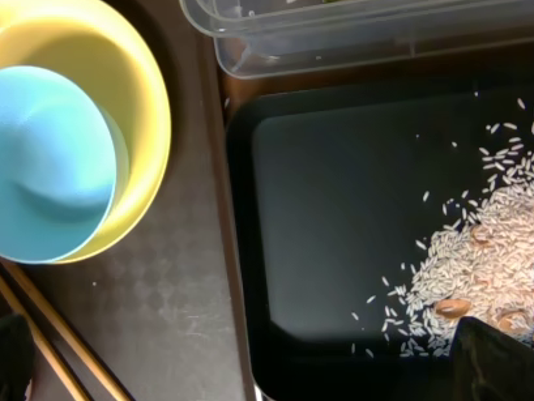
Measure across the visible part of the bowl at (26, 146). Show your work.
Actual size ≈ 12.2 cm
Edges: (28, 67), (28, 263)
Size in pixels = 263 - 67 = 196 px
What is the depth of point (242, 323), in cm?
29.4
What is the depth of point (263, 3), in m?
0.262
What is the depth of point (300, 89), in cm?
27.0
